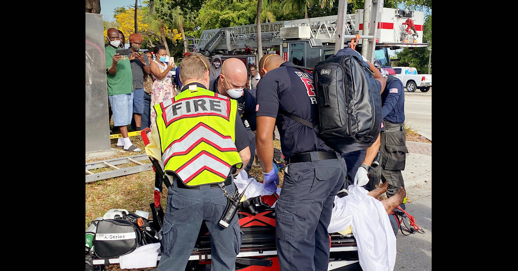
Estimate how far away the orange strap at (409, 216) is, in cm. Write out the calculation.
Endpoints: (399, 206), (419, 231)
Real size ≈ 36.3 cm
Size in pixels = √((419 - 399)² + (231 - 206)²) = 32 px
Focal length ≈ 370 px
Distance = focal length × real size / size in pixels = 370 × 36.3 / 32 = 419.7 cm
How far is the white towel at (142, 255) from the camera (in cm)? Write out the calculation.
Endpoints: (118, 259), (159, 253)
Real size ≈ 29.9 cm
Size in pixels = √((159 - 118)² + (259 - 253)²) = 41 px
Distance = focal length × real size / size in pixels = 370 × 29.9 / 41 = 269.8 cm
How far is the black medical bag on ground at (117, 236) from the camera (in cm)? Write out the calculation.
Endpoints: (93, 239), (140, 239)
Real size ≈ 34.8 cm
Size in pixels = 140 - 93 = 47 px
Distance = focal length × real size / size in pixels = 370 × 34.8 / 47 = 274.0 cm
